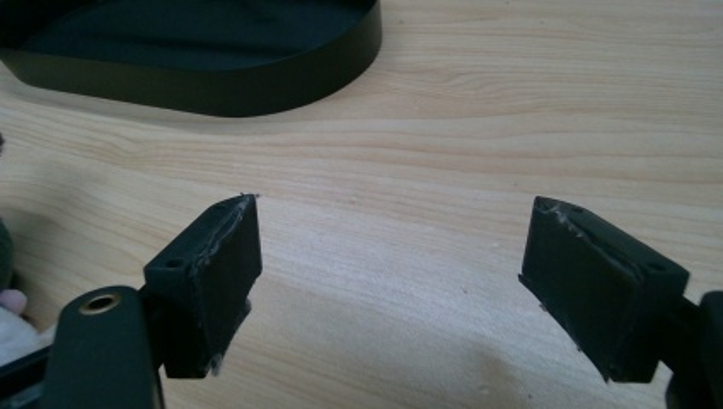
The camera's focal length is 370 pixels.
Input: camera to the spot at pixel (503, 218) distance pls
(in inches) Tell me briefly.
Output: The camera is separated from the spot at pixel (503, 218) by 5.8 in.
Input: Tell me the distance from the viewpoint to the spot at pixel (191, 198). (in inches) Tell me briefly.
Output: The distance from the camera to the spot at pixel (191, 198) is 6.8 in.
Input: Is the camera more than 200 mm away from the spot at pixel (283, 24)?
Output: Yes
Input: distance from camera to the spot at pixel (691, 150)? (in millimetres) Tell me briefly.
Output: The camera is separated from the spot at pixel (691, 150) by 159 mm.
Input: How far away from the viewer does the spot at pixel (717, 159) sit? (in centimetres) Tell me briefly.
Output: The spot at pixel (717, 159) sits 15.4 cm from the camera.
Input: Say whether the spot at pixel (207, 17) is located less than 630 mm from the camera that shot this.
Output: Yes
